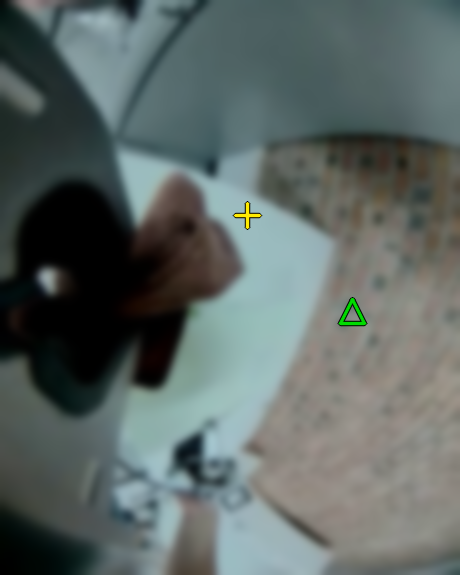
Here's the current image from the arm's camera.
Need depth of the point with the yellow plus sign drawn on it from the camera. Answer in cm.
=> ~23.0 centimeters
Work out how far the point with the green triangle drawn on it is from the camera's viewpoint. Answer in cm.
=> ~48.4 centimeters
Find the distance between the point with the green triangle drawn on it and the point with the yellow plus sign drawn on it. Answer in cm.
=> ~48.3 centimeters
